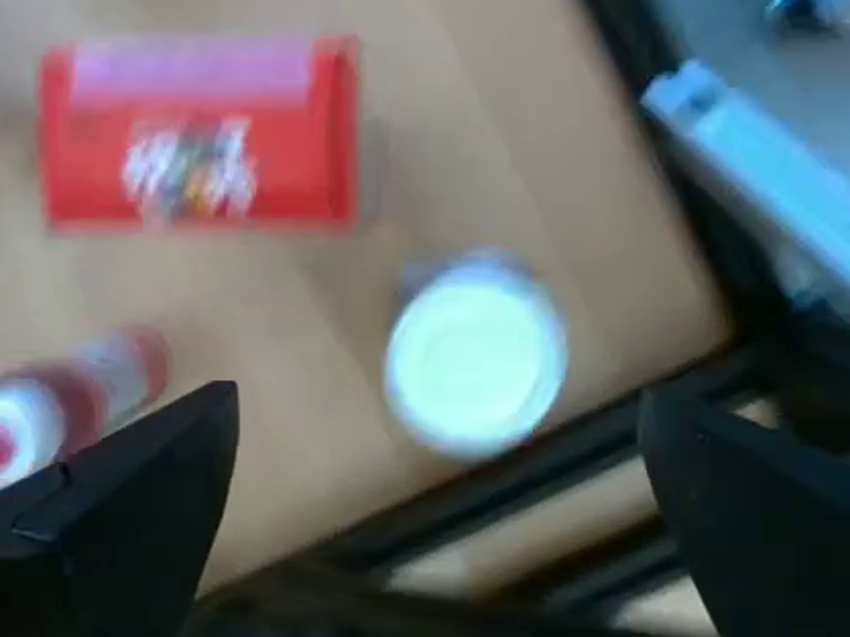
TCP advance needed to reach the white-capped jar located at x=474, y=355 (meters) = 0.05
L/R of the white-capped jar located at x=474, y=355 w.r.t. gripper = right
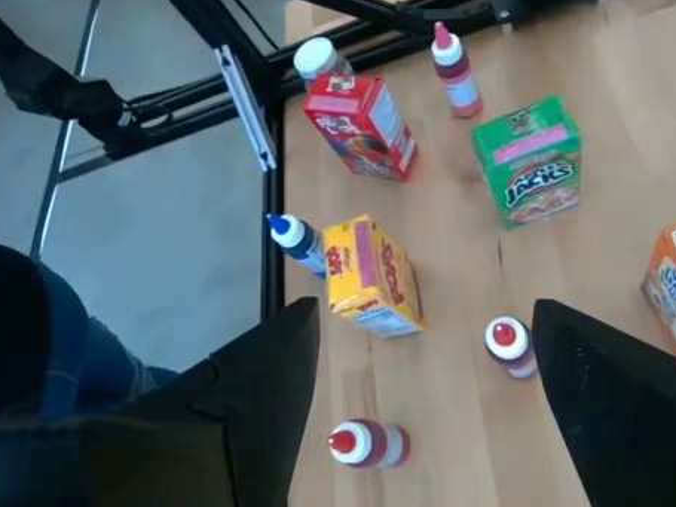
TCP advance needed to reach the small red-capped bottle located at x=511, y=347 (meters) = 0.18
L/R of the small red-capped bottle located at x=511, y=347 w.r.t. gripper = right
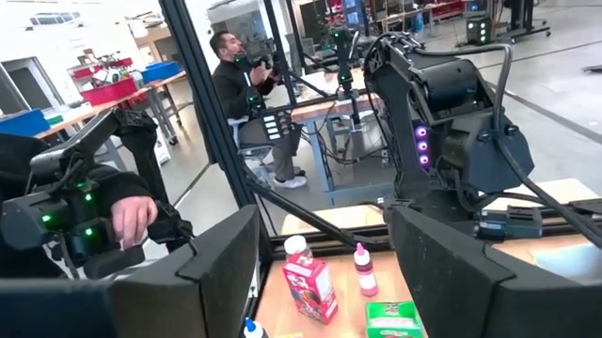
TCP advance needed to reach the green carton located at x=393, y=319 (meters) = 0.22
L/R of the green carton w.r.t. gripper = right
